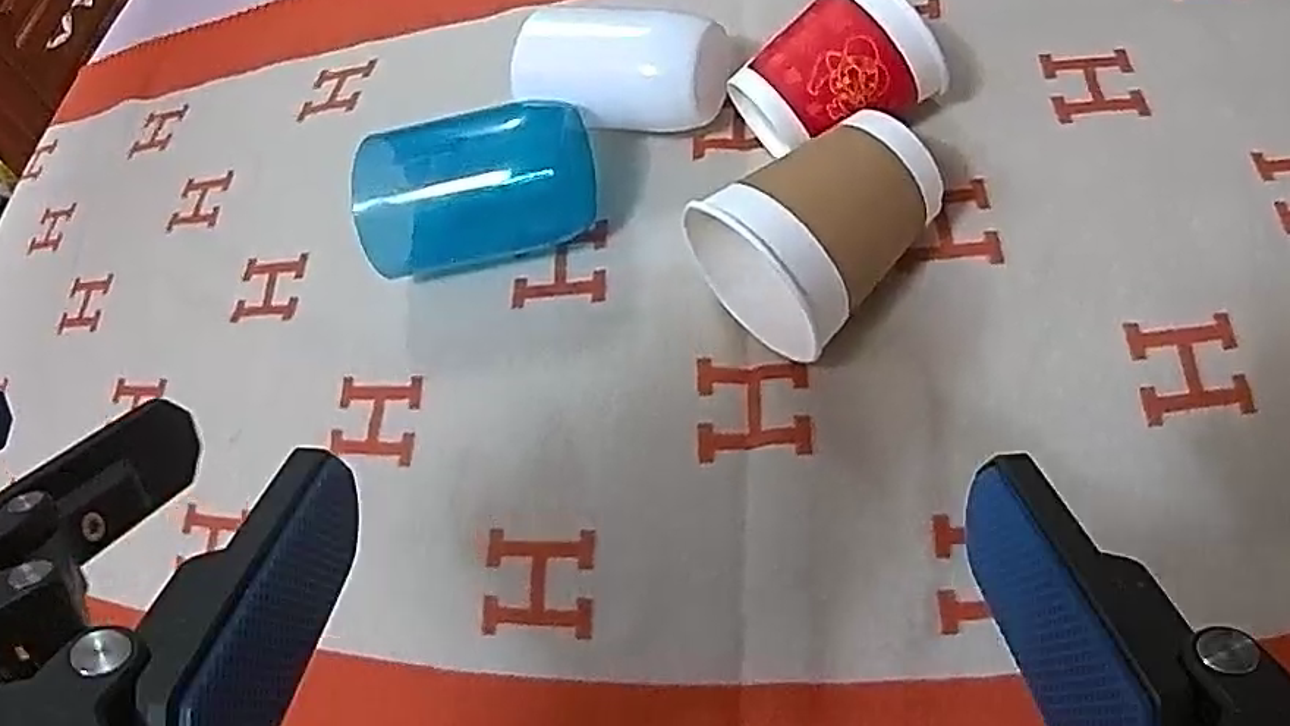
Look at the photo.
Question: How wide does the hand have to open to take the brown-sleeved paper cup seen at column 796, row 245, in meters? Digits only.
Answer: 0.063

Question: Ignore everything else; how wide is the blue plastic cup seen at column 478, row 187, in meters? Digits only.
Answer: 0.072

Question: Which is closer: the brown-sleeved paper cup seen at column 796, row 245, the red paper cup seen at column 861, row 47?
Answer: brown-sleeved paper cup

